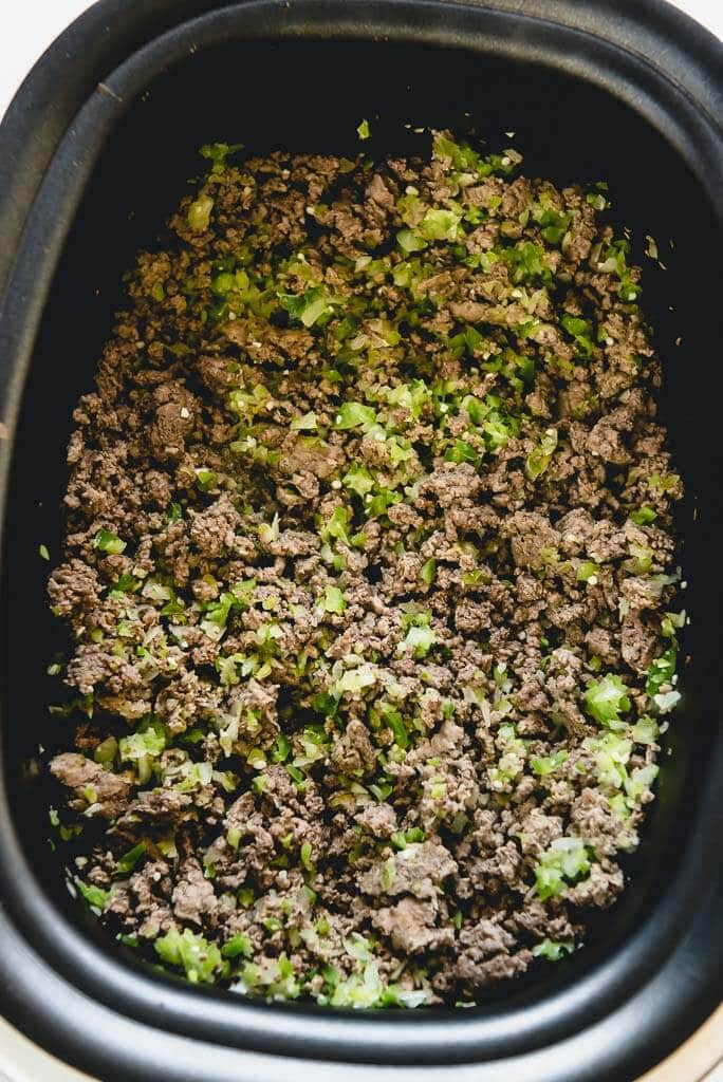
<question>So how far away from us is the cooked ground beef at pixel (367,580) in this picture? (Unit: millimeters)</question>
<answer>432 mm</answer>
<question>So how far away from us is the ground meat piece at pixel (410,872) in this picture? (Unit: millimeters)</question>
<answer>404 mm</answer>
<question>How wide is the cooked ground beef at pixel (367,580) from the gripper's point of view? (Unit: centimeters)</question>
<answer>18.3 cm</answer>
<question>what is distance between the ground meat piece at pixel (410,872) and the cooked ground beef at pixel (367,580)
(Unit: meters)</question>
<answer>0.088 m</answer>
